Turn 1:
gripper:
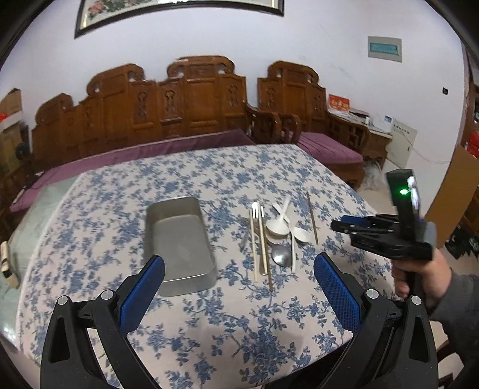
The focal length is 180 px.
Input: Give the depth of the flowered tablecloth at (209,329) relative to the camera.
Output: approximately 23.4 cm
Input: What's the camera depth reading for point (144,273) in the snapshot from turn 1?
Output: approximately 8.8 cm
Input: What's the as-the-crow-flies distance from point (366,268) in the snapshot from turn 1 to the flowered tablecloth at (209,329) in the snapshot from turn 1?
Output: approximately 33.9 cm
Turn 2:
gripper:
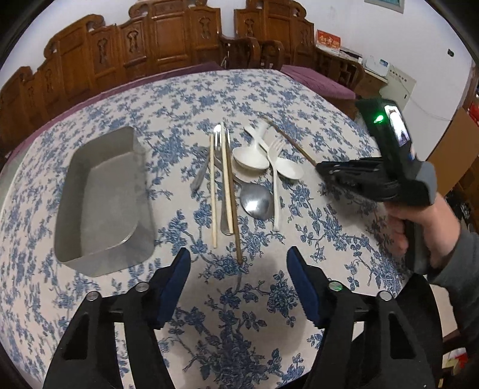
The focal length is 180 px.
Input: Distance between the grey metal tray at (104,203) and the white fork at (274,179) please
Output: approximately 24.6 cm
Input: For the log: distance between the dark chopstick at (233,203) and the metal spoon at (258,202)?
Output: approximately 3.1 cm
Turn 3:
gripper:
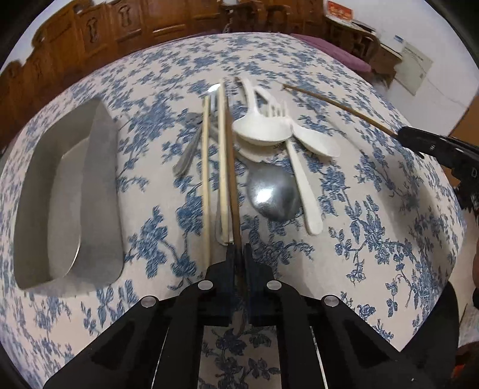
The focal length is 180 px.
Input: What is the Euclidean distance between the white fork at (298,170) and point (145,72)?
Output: approximately 36.0 cm
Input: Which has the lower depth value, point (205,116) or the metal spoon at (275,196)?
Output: the metal spoon at (275,196)
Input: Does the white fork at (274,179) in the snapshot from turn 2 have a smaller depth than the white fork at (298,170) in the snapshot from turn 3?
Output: no
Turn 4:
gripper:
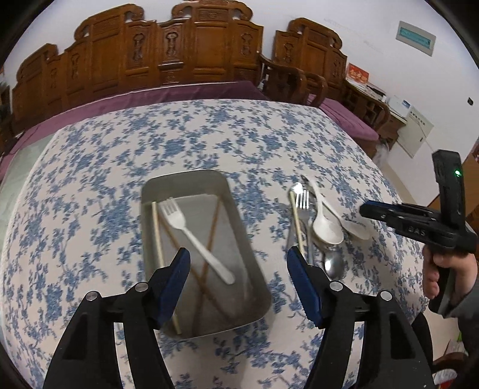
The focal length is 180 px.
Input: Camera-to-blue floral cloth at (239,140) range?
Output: approximately 41.1 cm
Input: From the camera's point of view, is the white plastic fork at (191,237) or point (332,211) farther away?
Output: point (332,211)
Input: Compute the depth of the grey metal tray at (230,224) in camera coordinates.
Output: approximately 27.2 cm
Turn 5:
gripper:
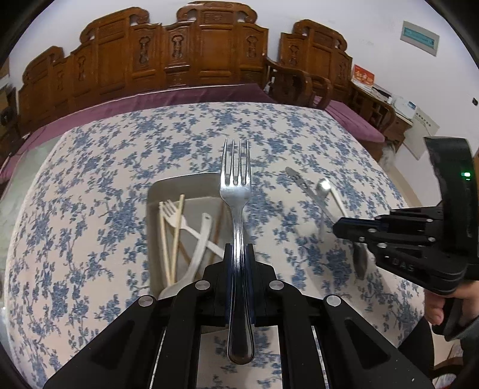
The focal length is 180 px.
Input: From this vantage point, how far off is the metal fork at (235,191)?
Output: approximately 14.5 cm
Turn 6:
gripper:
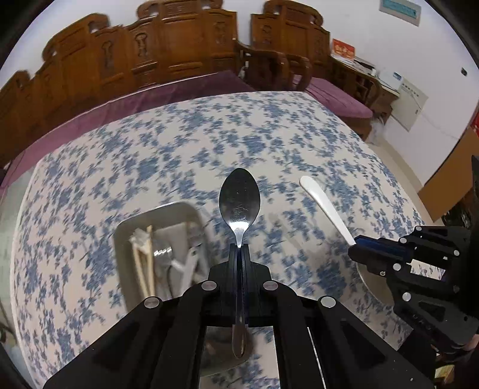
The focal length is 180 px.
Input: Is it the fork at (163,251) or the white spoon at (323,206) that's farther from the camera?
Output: the fork
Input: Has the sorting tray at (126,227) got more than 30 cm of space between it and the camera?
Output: no
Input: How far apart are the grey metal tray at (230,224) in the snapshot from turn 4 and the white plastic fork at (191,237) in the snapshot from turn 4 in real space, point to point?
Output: approximately 6.0 cm
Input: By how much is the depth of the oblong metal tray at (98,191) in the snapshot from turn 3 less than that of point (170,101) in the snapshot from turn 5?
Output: 68.7 cm
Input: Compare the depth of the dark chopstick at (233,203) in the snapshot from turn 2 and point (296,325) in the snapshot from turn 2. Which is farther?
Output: the dark chopstick at (233,203) in the snapshot from turn 2
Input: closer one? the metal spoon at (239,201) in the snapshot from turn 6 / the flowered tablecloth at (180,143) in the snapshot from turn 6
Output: the metal spoon
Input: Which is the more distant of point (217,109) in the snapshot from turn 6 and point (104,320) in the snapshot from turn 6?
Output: point (217,109) in the snapshot from turn 6
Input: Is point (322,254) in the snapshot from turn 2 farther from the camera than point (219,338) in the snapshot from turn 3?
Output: yes
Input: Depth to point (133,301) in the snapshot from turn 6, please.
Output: approximately 17.5 cm
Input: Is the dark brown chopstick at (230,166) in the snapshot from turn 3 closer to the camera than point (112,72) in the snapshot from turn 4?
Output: yes
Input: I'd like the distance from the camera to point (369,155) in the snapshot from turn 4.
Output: approximately 107.8 cm
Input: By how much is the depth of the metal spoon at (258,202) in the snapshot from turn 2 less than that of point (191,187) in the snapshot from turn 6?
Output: 7.9 cm
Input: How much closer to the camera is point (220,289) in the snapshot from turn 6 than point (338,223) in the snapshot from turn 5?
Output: 9.6 cm
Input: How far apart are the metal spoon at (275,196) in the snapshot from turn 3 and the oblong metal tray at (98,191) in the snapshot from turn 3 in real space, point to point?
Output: approximately 14.2 cm
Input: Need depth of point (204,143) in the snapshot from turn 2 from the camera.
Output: approximately 29.3 cm
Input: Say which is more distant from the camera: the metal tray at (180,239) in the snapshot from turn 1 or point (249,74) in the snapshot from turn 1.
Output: point (249,74) in the snapshot from turn 1
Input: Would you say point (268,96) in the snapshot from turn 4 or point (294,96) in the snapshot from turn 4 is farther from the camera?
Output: point (268,96) in the snapshot from turn 4
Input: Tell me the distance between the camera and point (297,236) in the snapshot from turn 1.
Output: approximately 38.6 cm
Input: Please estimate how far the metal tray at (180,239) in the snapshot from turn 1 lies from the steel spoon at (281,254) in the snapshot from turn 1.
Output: approximately 21.4 cm
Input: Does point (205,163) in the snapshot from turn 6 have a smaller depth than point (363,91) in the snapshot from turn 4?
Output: yes
